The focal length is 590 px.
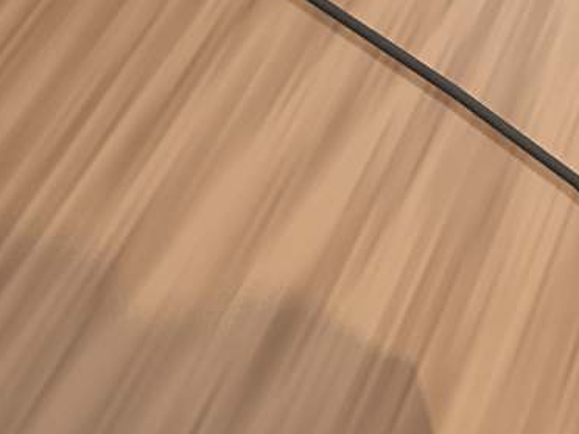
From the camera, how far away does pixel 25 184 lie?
0.518 feet

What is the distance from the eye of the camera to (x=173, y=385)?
0.14 meters

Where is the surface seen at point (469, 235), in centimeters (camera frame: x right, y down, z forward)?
(4.8, 0.5, 15.3)

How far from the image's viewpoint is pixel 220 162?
160 millimetres

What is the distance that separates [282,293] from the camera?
0.15 meters

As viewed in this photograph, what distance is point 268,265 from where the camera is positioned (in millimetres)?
151

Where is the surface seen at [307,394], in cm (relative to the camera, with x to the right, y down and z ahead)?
(0.4, 4.3, 14.2)

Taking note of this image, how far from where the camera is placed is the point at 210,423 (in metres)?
0.14

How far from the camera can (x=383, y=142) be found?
16.1cm

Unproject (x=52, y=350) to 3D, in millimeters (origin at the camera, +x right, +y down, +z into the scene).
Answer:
(-55, 31, 146)

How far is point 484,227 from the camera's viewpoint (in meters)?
0.15

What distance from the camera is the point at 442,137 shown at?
0.16 metres
